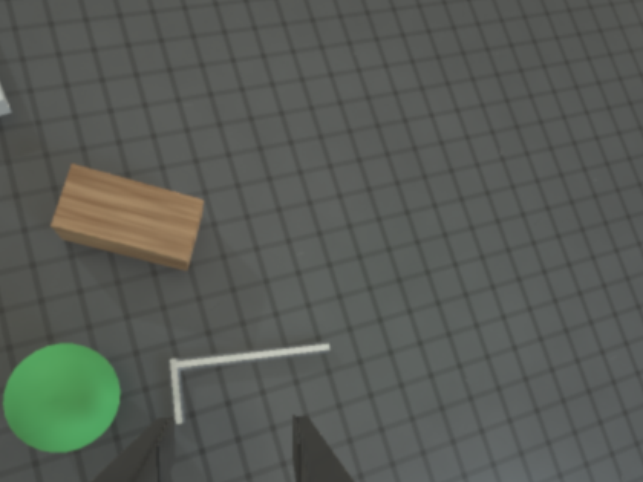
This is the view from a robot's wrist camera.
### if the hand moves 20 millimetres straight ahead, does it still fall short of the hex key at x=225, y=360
yes

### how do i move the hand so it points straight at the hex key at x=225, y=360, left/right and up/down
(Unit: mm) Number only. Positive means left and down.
+7, -10

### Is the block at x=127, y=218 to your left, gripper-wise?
yes

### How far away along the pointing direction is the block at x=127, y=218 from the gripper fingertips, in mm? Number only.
54

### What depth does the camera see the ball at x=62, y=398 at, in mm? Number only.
159

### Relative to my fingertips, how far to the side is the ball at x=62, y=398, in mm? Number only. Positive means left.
+58

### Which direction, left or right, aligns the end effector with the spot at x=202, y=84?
left

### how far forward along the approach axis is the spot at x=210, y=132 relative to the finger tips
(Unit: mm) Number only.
93

